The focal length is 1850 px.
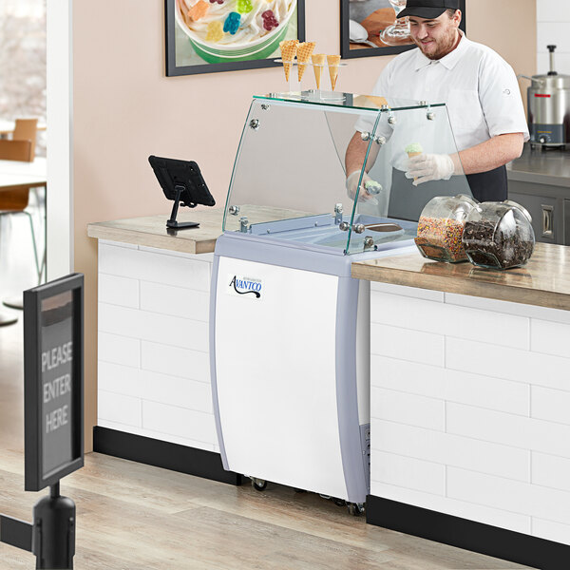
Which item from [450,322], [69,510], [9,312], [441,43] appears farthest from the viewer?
[9,312]

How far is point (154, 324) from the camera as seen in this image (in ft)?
20.6

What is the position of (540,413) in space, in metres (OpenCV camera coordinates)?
(0.67, 0.34, 4.86)

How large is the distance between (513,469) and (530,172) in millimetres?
2981

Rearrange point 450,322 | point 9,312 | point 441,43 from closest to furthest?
point 450,322
point 441,43
point 9,312

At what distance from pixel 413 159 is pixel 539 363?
85cm

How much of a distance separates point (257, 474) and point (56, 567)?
3.65 m

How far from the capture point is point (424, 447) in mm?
5261

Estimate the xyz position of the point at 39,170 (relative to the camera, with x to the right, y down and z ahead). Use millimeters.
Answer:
(-1383, -645, 10422)

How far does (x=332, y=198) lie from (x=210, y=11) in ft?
4.73

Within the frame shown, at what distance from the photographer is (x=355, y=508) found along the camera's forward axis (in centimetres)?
564

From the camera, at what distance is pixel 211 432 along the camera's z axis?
6169mm

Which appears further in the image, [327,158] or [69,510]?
[327,158]

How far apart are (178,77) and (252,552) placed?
2151 mm

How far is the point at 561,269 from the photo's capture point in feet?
16.4

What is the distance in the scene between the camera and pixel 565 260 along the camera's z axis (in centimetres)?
517

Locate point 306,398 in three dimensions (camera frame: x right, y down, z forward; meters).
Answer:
(0.06, 0.34, 5.50)

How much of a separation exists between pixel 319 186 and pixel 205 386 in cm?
90

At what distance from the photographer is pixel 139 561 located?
16.7 ft

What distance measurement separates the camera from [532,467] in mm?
4926

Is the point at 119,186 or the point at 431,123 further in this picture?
the point at 119,186

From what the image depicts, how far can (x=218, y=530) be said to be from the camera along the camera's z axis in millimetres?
5454

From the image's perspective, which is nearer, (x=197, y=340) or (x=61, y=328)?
(x=61, y=328)
